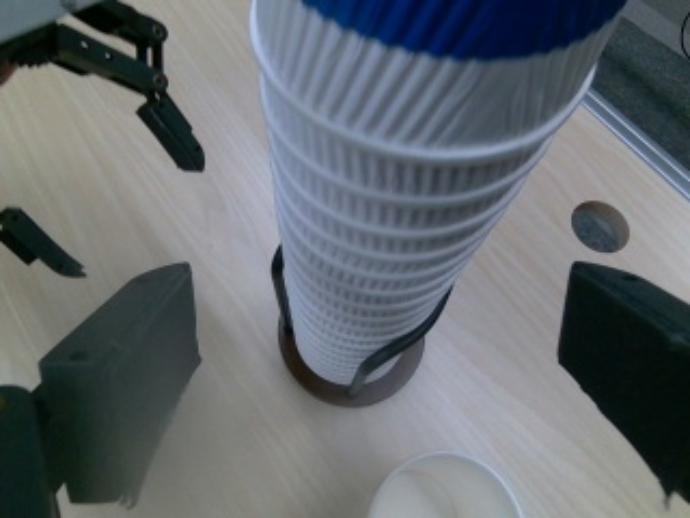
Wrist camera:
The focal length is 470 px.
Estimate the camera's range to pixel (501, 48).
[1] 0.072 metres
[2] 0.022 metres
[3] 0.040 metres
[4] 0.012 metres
[1] 0.072 metres
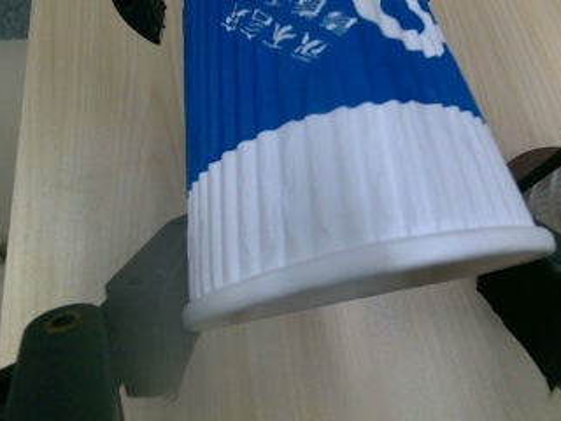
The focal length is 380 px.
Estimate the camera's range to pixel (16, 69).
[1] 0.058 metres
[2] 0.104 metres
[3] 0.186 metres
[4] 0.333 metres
[4] 0.333 metres
